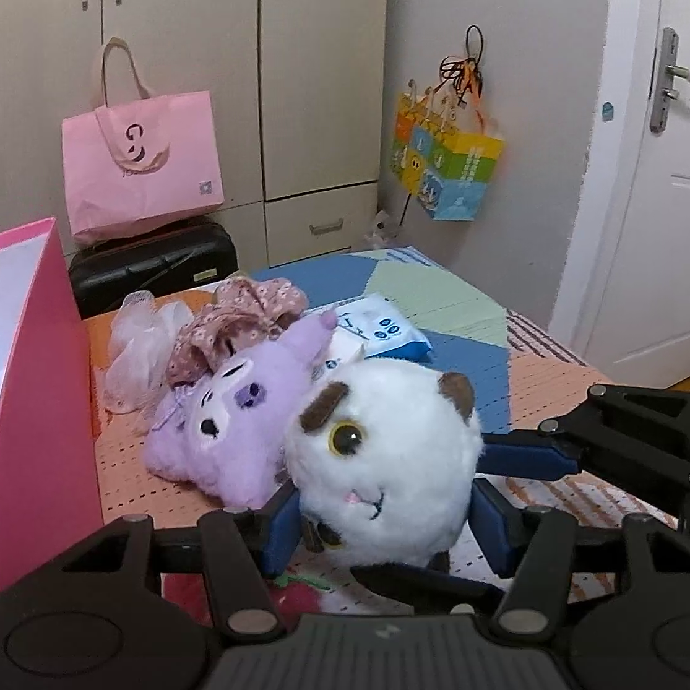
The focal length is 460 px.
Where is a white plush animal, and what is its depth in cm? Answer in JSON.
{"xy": [384, 448], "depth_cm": 12.6}
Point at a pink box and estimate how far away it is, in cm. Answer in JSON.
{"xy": [16, 502], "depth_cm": 9.8}
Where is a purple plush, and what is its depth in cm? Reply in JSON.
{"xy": [216, 435], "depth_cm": 18.1}
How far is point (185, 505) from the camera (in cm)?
21.2
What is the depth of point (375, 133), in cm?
111.2
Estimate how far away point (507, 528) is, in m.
0.110
